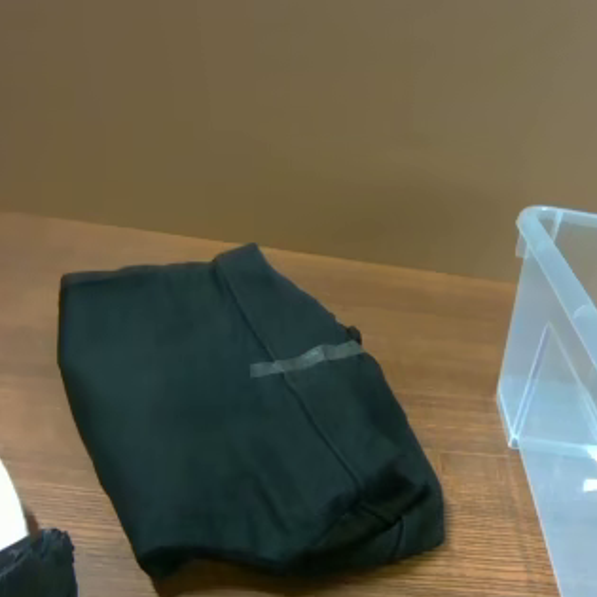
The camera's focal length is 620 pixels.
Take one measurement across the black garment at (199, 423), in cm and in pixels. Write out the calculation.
Actual size ≈ 16.5 cm
Opposite edges: (83, 442), (390, 392)
Size in pixels = sqrt((390 - 83)^2 + (442 - 392)^2) = 311 px
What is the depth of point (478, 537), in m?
0.33
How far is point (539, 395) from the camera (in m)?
0.36
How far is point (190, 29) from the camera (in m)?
0.51
